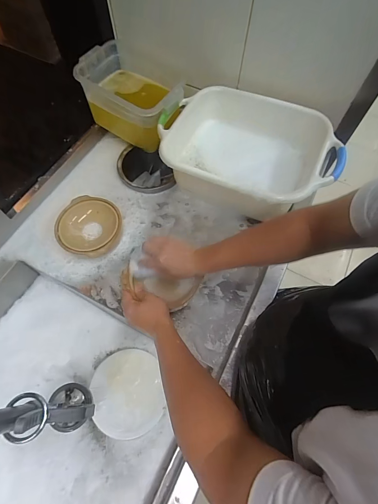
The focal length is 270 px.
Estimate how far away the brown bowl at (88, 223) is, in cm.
71.5
